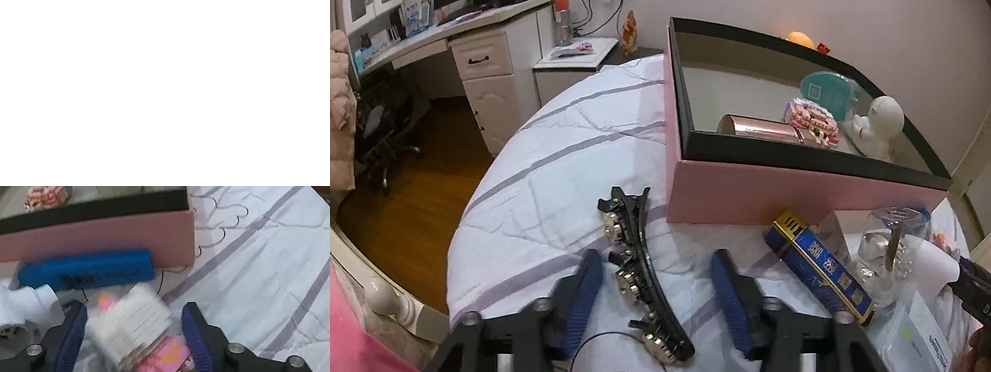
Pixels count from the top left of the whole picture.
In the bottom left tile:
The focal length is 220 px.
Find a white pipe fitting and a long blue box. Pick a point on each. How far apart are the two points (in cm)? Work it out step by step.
White pipe fitting: pixel (13, 315), depth ≈ 9.8 cm
Long blue box: pixel (84, 274), depth ≈ 14.3 cm
Offset in the image plane ≈ 3.4 cm
Depth offset = 14.3 − 9.8 = 4.5 cm
Distance = √(offset in the image plane² + depth offset²) = √(3.4² + 4.5²) = 5.6 cm
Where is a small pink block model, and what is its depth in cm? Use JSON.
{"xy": [49, 191], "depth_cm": 21.0}
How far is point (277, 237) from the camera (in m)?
0.141
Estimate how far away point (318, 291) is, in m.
0.104
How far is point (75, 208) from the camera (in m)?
0.122
